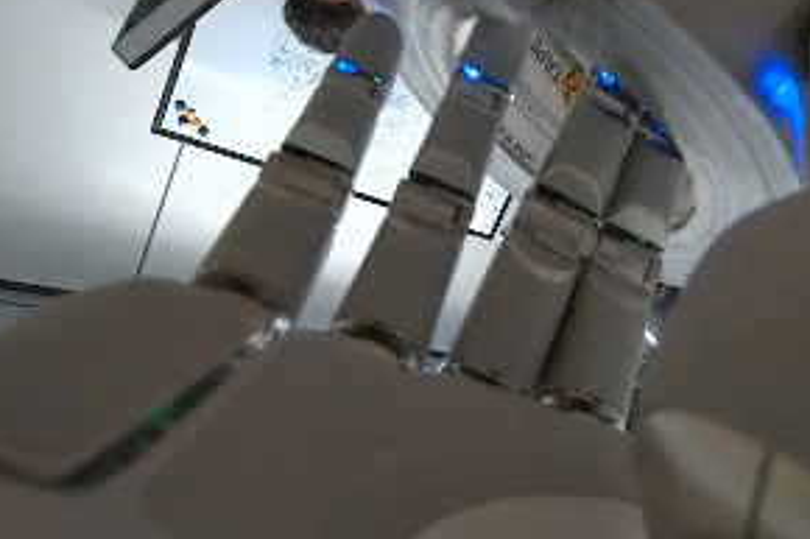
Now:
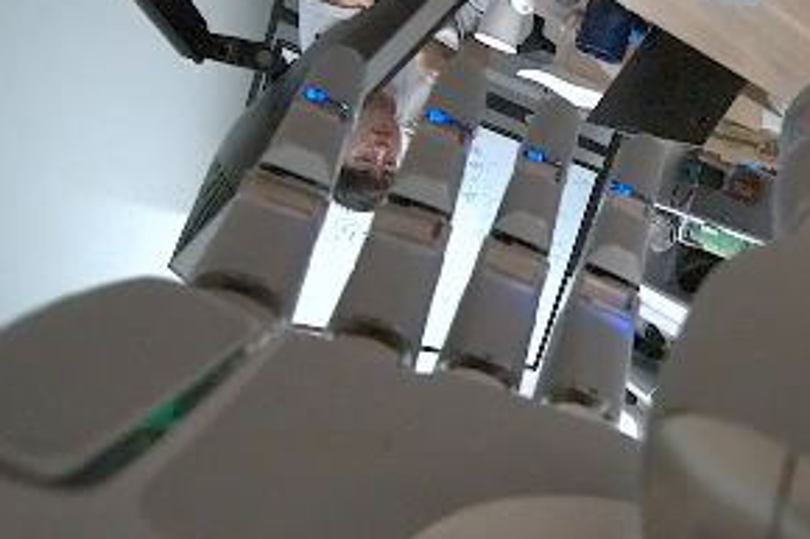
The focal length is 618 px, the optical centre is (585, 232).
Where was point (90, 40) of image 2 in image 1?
out of view
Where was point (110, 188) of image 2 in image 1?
out of view
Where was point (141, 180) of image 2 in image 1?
out of view
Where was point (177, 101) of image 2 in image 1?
out of view
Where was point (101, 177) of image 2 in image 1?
out of view
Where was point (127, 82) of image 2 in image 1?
out of view
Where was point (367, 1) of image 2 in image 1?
out of view
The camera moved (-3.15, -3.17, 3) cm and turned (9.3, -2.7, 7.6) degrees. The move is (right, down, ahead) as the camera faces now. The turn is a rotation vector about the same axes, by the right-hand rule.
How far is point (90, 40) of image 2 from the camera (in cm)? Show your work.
In image 1: out of view, so can't triangulate
Estimated depth ≈ 177.0 cm
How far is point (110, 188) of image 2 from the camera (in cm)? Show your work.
In image 1: out of view, so can't triangulate
Estimated depth ≈ 185.9 cm
